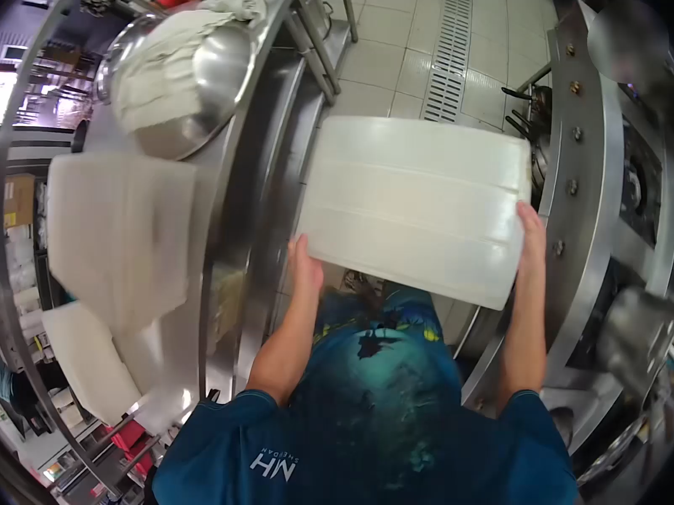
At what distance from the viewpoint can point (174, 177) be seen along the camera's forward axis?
1.261ft

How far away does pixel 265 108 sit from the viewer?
0.70m

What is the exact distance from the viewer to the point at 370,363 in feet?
1.18

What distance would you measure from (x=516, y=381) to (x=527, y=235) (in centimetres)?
25.0

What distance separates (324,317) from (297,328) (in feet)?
0.77

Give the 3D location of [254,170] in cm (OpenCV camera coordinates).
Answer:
(-25.5, -25.3, 74.7)

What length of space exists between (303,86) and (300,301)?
3.073ft

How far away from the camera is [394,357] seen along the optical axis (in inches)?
14.32

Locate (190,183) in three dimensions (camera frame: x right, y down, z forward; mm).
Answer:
(-295, -139, 453)

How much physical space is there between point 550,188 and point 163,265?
3.420 ft

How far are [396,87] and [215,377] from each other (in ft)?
5.33

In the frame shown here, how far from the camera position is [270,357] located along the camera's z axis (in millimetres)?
408

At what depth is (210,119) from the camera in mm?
431

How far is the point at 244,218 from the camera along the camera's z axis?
779 millimetres

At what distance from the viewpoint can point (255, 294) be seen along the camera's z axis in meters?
1.11

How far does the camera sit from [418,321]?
569 mm

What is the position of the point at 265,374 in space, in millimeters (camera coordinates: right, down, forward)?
(-117, 203, 388)
